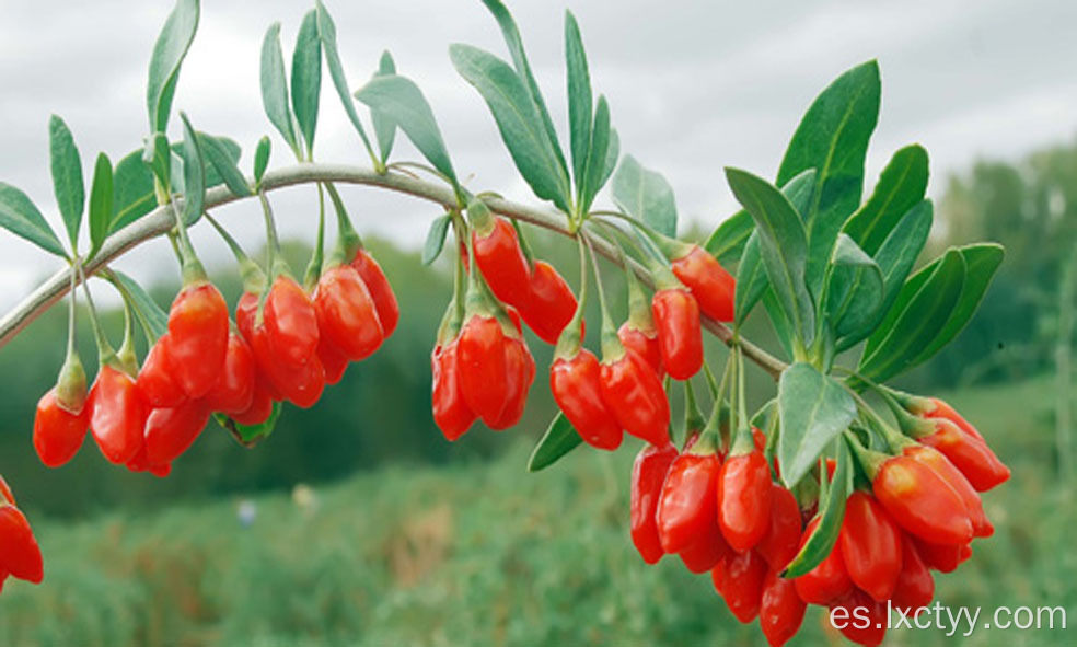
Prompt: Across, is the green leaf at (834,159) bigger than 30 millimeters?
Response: no

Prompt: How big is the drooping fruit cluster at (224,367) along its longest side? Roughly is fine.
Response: around 61 millimeters

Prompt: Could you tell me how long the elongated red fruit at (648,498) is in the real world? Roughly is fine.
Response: around 18 millimeters

